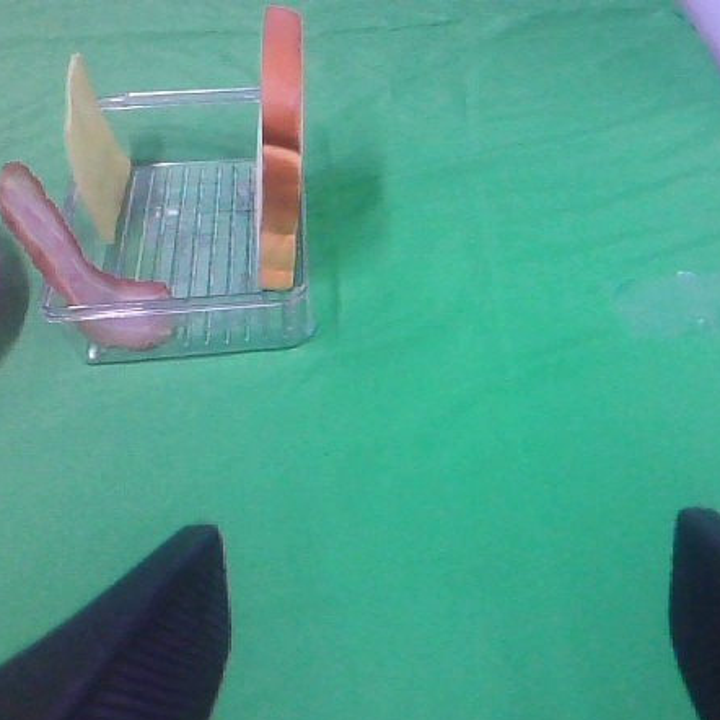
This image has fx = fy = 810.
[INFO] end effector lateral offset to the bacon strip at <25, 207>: Left 7.7 in.
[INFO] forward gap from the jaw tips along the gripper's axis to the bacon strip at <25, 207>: 12.0 in.
